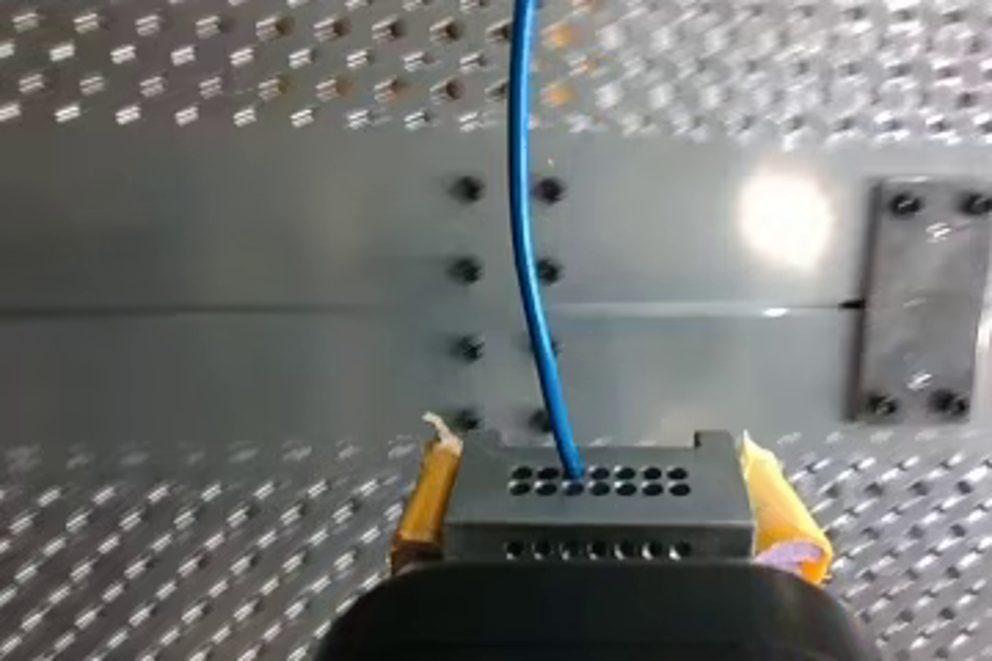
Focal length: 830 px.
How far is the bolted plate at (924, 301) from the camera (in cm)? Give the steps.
Physical span ~ 9.8 cm
Edges: (908, 419), (937, 178)
Span in pixels = sqrt((937 - 908)**2 + (419 - 178)**2) = 243 px
Depth = focal length * physical span / span in pixels = 830 * 9.8 / 243 = 33.5 cm
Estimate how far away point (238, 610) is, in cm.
33.8
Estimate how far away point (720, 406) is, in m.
0.34
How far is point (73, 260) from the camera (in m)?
0.30
